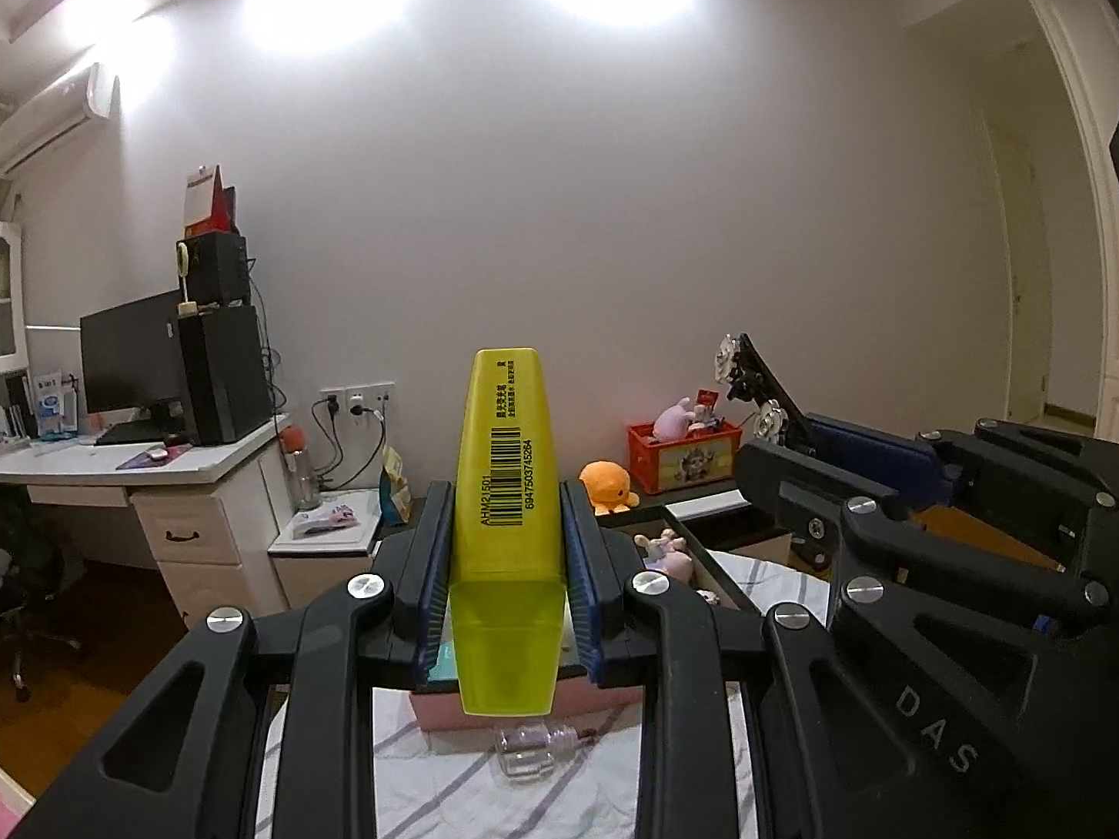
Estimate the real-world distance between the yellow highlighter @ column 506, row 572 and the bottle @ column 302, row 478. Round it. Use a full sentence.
The segment joining the yellow highlighter @ column 506, row 572 and the bottle @ column 302, row 478 has a length of 141 cm.
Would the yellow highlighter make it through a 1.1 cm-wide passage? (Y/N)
N
